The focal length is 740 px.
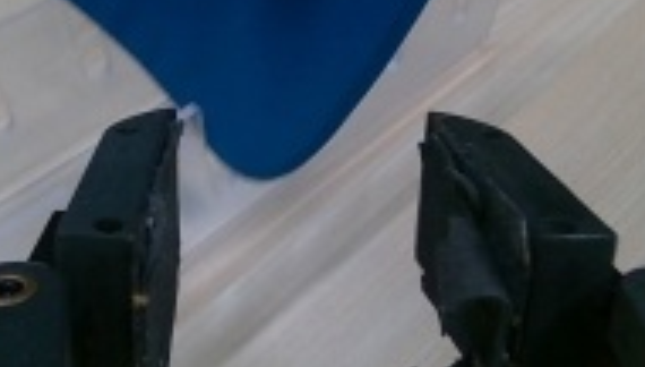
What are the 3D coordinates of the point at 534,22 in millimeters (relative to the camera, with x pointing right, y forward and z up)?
(90, 325, 70)

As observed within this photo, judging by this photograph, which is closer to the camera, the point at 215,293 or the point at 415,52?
the point at 215,293

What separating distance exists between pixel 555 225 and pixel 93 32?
0.611ft

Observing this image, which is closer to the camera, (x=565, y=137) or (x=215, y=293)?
(x=215, y=293)

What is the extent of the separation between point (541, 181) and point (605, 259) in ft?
0.044

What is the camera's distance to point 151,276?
0.079 meters

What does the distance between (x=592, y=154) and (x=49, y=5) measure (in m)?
0.195

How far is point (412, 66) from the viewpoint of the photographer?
271 millimetres

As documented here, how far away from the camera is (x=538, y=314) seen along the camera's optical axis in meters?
0.079

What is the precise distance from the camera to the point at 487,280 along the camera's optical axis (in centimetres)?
8.4

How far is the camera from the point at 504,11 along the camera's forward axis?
1.077ft

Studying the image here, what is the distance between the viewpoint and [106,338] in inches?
2.94

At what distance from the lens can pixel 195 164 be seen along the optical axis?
204mm

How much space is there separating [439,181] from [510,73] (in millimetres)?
213

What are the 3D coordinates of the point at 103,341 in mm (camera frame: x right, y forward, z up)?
(-23, 75, -16)

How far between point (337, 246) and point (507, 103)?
0.315 feet

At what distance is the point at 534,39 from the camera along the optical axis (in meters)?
0.317

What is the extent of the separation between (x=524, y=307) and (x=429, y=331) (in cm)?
15.2

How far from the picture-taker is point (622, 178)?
10.65 inches

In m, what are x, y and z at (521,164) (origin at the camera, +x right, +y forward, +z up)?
(0.024, 0.093, 0.002)
